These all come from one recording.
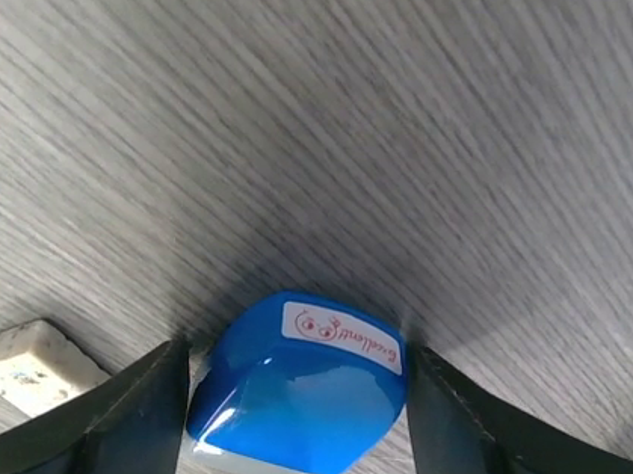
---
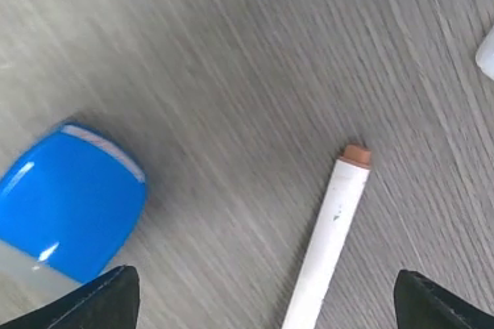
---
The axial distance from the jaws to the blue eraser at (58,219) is 0.020 meters.
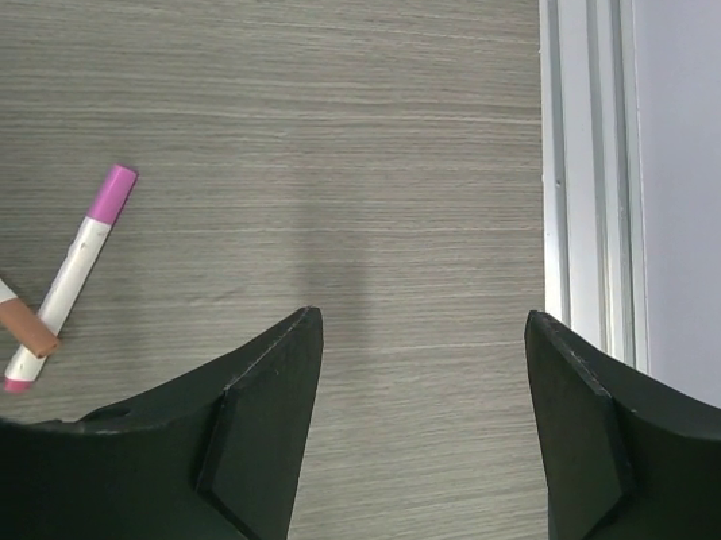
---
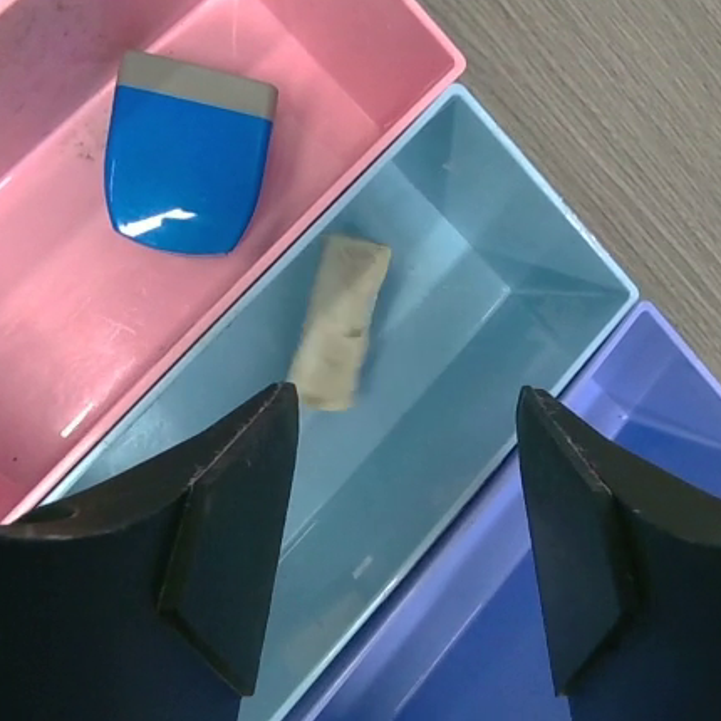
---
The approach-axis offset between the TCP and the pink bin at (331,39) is 0.102 meters.
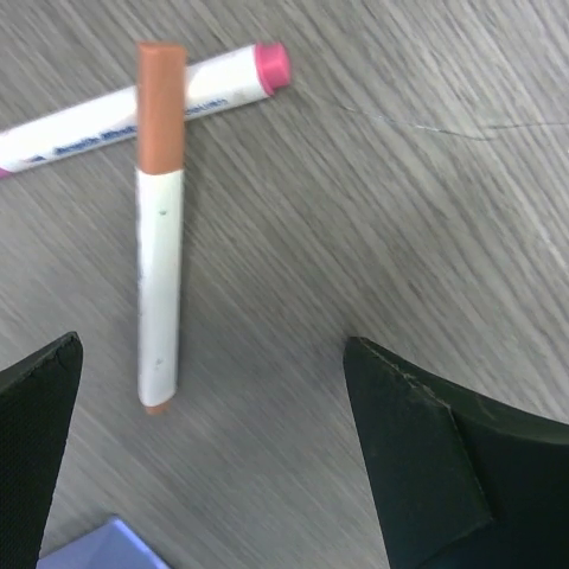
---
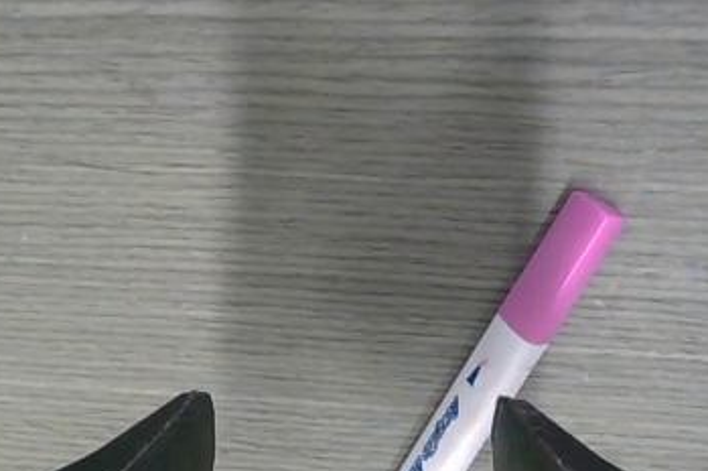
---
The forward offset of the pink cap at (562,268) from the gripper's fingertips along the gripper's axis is 0.026 meters.
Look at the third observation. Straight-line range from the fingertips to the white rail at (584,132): 0.261 meters.
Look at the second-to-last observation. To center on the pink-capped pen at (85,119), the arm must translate left.
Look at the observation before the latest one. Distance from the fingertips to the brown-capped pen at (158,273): 0.030 meters.
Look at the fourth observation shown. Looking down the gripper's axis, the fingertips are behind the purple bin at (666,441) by 0.035 meters.
